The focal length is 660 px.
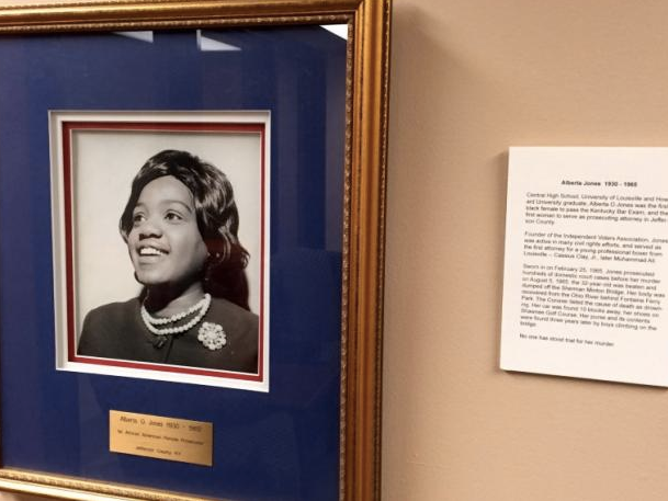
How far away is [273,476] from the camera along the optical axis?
50cm

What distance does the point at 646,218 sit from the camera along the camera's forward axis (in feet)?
1.44

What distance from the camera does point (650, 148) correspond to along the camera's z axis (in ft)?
1.42

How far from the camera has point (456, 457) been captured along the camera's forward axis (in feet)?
1.61

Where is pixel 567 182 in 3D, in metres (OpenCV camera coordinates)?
(0.16, -0.05, 0.45)

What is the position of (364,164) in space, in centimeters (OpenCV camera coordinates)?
(2, -6, 45)

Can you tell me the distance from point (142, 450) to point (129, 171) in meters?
0.22

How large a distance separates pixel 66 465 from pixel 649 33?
0.55 m

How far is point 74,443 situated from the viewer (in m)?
0.55

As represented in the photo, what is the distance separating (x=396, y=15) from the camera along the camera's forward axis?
0.47m

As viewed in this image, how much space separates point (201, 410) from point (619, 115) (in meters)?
0.37

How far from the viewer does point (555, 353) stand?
0.46 meters

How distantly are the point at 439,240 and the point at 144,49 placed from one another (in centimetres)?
26

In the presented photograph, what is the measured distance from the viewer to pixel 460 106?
46cm

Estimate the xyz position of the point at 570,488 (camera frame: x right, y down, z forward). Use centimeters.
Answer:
(17, 17, 47)

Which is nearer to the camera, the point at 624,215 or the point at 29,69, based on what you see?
the point at 624,215

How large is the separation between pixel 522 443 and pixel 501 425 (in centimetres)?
2

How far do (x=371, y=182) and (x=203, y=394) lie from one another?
0.69 feet

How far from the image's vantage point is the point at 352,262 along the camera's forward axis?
1.51 feet
